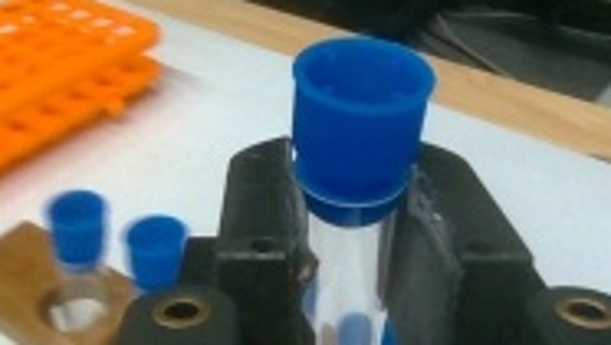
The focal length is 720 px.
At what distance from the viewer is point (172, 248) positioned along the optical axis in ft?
0.583

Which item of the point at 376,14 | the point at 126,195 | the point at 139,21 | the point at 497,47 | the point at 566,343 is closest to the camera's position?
the point at 566,343

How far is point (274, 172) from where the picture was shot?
84 millimetres

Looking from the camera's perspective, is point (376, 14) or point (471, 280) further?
point (376, 14)

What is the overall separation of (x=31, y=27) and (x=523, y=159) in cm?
32.2

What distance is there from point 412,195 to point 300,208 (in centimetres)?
1.5

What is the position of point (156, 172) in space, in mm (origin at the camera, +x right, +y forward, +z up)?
(-87, 412, 0)

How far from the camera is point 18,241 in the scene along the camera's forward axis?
0.236 meters

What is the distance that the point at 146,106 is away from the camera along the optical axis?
0.470 metres

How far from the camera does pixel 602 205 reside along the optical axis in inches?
15.46

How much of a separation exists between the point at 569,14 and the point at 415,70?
2.197 m

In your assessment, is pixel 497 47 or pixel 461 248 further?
pixel 497 47

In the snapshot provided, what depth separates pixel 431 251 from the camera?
3.07 inches

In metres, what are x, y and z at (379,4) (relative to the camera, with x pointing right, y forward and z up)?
(0.174, 1.702, 0.398)

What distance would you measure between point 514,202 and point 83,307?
0.854 feet

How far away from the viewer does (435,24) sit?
204.0cm

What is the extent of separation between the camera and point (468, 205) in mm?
81

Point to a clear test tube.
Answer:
(349, 313)
